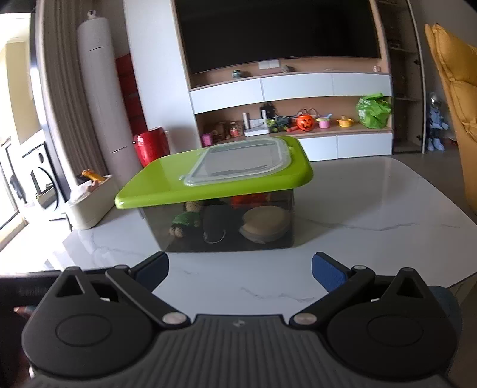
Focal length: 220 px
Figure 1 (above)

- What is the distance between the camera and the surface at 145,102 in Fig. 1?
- About 5.4 ft
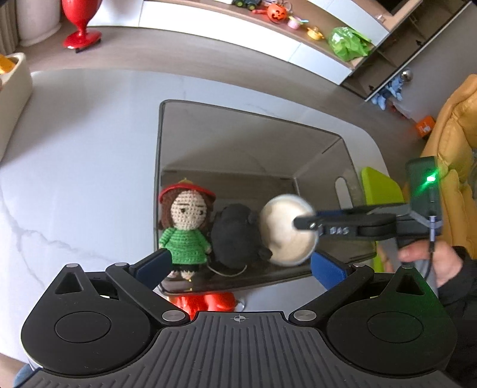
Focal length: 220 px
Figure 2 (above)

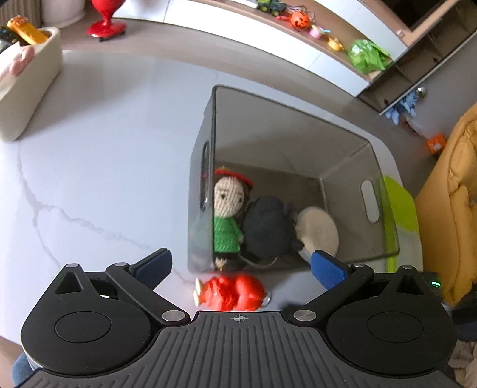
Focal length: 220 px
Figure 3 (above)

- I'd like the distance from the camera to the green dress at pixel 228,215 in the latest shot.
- About 0.9 ft
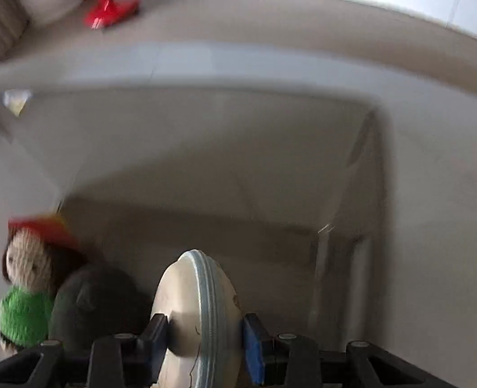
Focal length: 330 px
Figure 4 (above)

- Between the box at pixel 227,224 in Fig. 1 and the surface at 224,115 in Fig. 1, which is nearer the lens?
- The box at pixel 227,224 in Fig. 1
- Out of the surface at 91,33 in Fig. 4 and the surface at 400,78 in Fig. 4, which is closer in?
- The surface at 400,78 in Fig. 4
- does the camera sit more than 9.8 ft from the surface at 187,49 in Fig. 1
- Nope
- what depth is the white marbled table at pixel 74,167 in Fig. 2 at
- About 1.0 ft
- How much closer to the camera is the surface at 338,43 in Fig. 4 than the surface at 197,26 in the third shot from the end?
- 0.5 ft
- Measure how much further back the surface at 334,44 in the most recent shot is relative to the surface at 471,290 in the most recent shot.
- About 2.7 ft
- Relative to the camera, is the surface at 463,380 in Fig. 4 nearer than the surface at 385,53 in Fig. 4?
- Yep
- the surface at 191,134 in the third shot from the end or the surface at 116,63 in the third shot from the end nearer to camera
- The surface at 191,134 in the third shot from the end
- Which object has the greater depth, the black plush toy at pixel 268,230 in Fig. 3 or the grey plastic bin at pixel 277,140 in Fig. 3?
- The grey plastic bin
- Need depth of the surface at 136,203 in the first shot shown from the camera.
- About 1.1 ft
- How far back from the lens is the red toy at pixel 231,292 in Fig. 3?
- About 0.9 ft
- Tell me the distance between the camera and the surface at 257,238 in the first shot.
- About 1.2 ft
